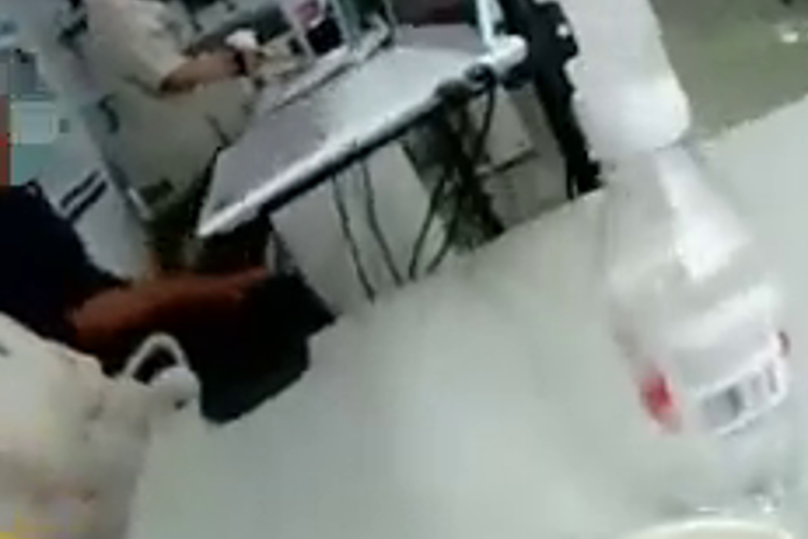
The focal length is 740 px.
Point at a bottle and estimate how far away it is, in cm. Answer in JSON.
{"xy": [690, 292], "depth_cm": 21.4}
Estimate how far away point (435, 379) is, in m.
0.466
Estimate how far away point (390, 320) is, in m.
0.562
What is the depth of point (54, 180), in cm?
310.6
